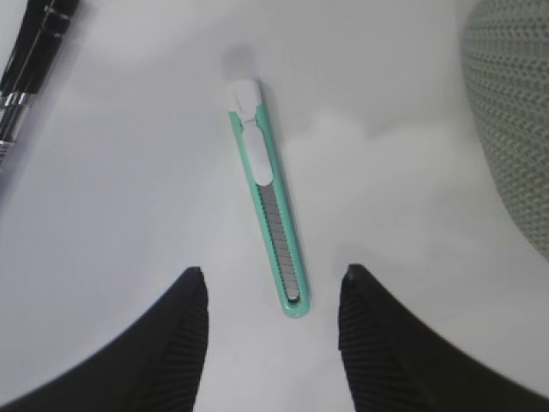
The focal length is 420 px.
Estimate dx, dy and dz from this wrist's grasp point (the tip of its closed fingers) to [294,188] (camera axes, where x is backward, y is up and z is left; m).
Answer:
(-0.085, 0.026, -0.010)

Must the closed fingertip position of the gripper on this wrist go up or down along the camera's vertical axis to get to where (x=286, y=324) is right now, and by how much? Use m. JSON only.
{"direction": "down", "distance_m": 0.048}

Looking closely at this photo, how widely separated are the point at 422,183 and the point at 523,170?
0.057 meters

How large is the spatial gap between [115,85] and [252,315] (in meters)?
0.134

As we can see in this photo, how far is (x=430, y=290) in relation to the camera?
0.766 ft

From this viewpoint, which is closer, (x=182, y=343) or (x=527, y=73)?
(x=182, y=343)

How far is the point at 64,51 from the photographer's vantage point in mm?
176

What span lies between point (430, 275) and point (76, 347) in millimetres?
192

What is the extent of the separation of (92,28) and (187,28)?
3.8 centimetres

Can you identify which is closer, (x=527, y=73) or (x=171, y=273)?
(x=527, y=73)

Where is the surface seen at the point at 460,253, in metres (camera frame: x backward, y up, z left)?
(-0.228, -0.034, -0.099)

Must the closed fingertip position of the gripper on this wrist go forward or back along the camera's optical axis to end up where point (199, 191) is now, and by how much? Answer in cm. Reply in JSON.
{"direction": "forward", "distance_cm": 8.0}

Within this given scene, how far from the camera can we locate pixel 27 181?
19.2 centimetres

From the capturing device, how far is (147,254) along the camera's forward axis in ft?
0.688

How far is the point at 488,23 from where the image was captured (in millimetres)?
159

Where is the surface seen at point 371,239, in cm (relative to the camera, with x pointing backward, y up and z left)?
(-21.9, -2.6, -4.9)

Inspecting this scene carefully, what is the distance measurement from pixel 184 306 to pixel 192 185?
0.113m

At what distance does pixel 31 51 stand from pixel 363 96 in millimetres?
139

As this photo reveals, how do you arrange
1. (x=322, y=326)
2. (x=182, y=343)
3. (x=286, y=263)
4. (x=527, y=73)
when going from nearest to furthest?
1. (x=182, y=343)
2. (x=527, y=73)
3. (x=286, y=263)
4. (x=322, y=326)

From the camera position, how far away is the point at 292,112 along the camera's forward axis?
0.633 feet

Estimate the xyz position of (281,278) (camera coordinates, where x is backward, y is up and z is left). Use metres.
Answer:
(-0.215, -0.046, -0.003)

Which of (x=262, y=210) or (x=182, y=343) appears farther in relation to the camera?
(x=262, y=210)

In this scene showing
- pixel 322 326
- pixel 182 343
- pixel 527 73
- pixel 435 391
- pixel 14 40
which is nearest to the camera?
pixel 435 391

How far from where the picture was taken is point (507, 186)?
0.185 m

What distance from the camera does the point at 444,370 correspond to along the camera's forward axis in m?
0.070

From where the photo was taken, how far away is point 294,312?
22.3 cm

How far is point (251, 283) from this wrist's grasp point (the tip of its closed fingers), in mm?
103
